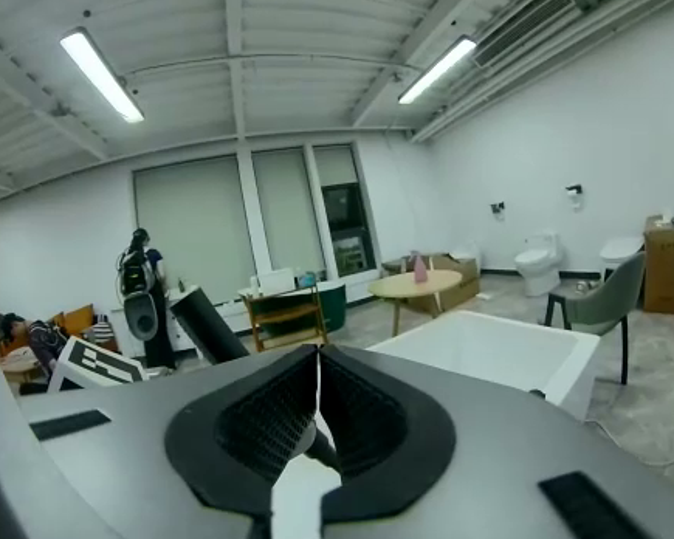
- The toilet at x=536, y=257 — depth?
- 6.9 feet
- Pixel x=205, y=233 — depth?
- 9.2 feet
- Pixel x=109, y=281 — depth?
- 7.6 feet
- Pixel x=347, y=67 — depth?
- 6.3 feet
- Pixel x=388, y=236 — depth?
- 11.5 feet
- Pixel x=374, y=347 — depth?
- 3.5 feet
- Between pixel x=374, y=347 and the toilet at x=536, y=257, what's the distance?
- 7.4 feet
- What is the distance between the camera and pixel x=504, y=367?
- 3.0 feet
